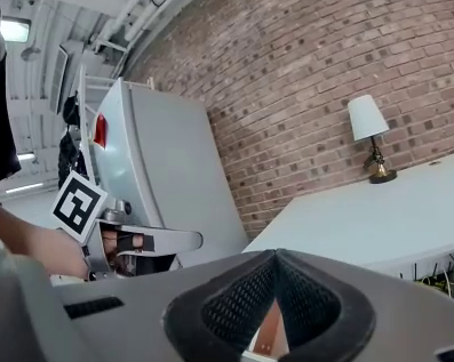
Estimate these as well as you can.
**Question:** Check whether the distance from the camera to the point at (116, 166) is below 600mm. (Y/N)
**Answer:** N.

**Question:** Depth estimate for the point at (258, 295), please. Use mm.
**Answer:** 86mm.

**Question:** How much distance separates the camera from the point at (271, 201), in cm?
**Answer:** 104.3cm.

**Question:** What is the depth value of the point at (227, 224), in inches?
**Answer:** 40.8in.

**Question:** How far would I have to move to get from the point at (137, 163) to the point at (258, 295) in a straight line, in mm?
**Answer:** 739mm.

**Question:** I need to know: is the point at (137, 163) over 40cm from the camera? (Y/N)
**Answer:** Y.

